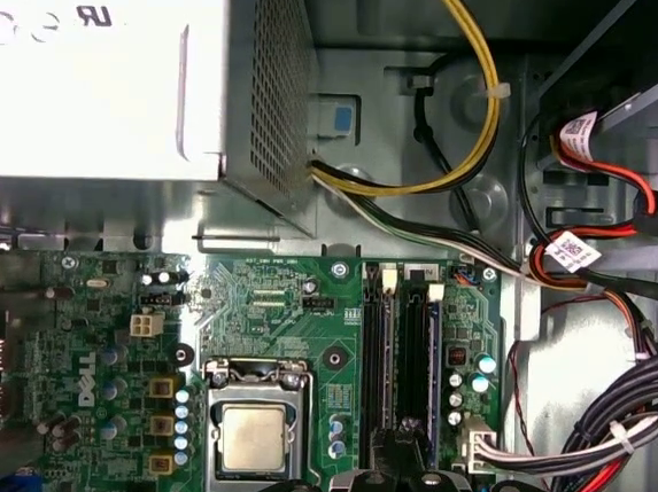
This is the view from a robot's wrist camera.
Is there more horizontal room between the green motherboard at (x=129, y=395) and the right edge of the photo than between it and the left edge?
a: yes b: no
=> a
Scanning this image left to right, as in English, would you reach the green motherboard at (x=129, y=395) after or before the centre?
a: after b: before
=> b
